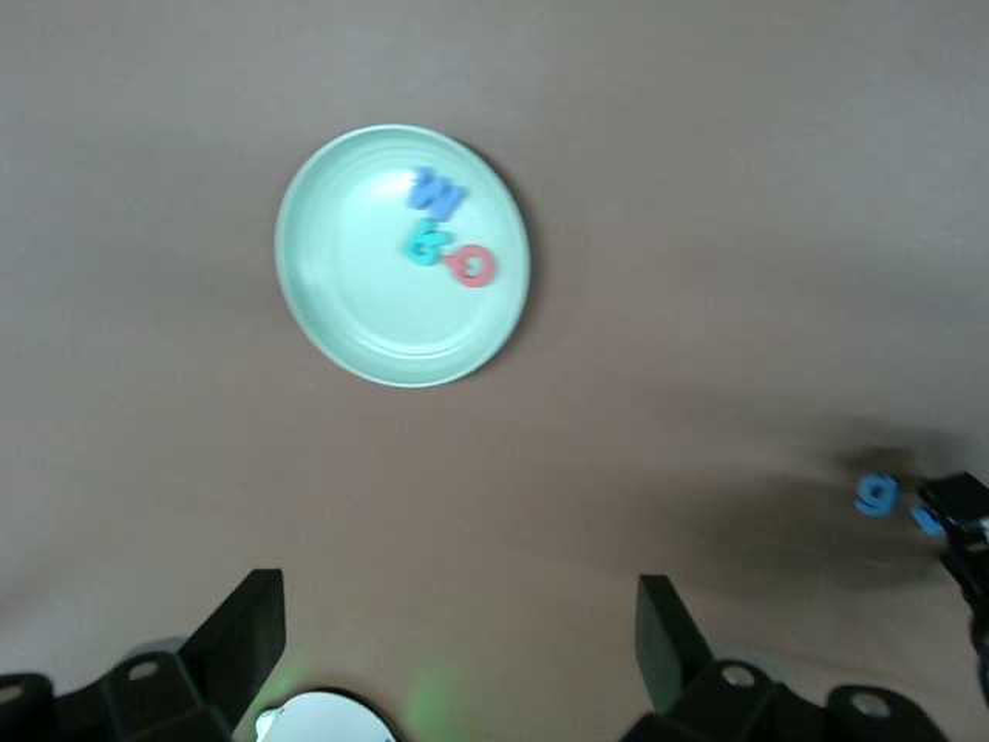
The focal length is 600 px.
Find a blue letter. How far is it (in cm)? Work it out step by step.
Location: (876, 495)
Opposite edges: (875, 517), (879, 474)
Size in pixels = √((879 − 875)² + (517 − 474)²) = 43 px
Real size ≈ 3.5 cm
Distance from the camera = focal length × real size / size in pixels = 600 × 3.5 / 43 = 48.8 cm
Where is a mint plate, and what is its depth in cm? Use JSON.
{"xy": [356, 279], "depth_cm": 49.0}
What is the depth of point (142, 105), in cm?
48.1
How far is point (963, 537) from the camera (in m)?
0.369
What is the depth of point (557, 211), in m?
0.447
